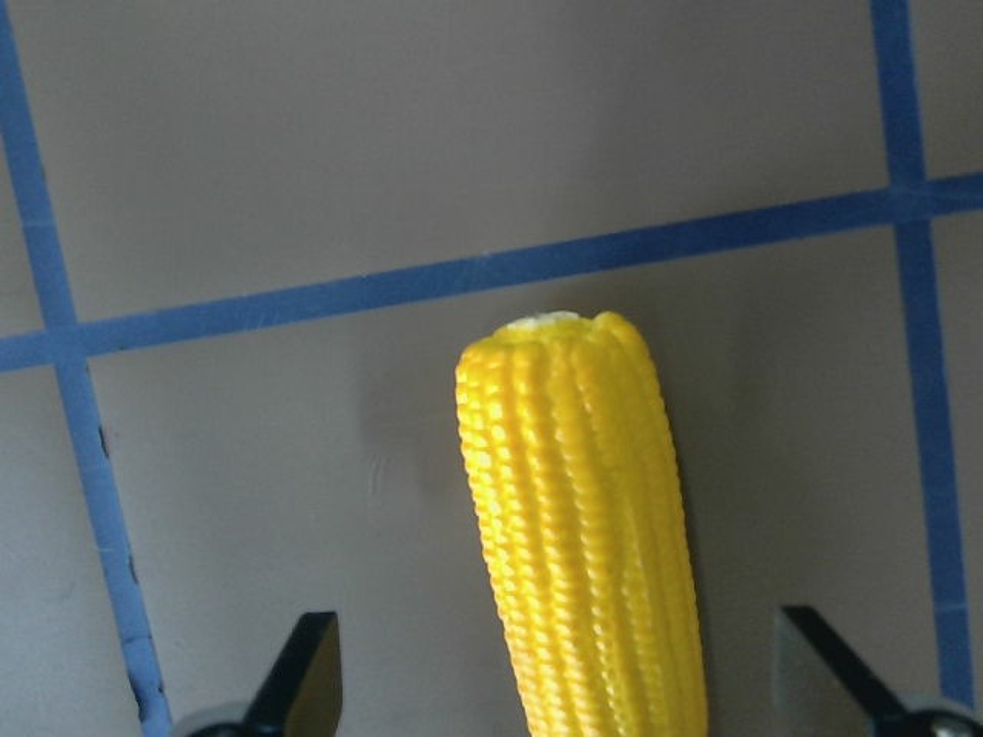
[request] how far to strafe and how far to raise or lower to aim at the corn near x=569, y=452
I need it in centimeters. Digits only. Positive means right and down.
[reply] [0.5, -3.8]
[request] Along the gripper's forward direction, how far do the fingertips have left to the corn in centimeters? Digits only.
[reply] 0.9
